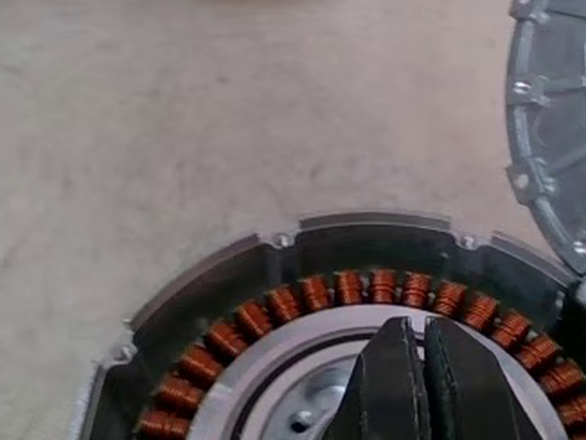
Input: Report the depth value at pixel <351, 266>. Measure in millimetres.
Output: 124 millimetres
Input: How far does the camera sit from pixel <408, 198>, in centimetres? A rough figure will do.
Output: 16 centimetres
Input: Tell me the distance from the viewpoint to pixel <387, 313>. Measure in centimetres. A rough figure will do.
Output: 11 centimetres
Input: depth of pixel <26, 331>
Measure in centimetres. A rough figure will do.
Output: 14 centimetres
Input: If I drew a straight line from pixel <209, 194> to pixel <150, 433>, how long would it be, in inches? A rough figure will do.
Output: 3 inches
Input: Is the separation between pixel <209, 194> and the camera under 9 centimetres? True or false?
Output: false
